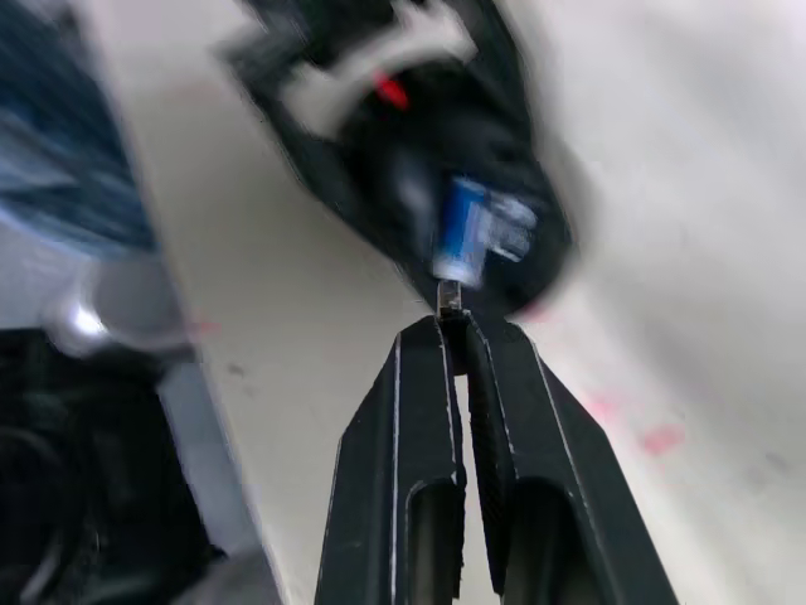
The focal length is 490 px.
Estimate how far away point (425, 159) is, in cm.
16.6
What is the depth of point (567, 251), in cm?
17.2
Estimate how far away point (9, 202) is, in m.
0.79
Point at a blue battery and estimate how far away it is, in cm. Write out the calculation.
Pixel: (460, 255)
Edge pixels: (442, 229), (487, 235)
Span in pixels = √((487 − 442)² + (235 − 229)²) = 45 px
True span ≈ 1.5 cm
Depth = focal length × true span ÷ span in pixels = 490 × 1.5 ÷ 45 = 16.3 cm
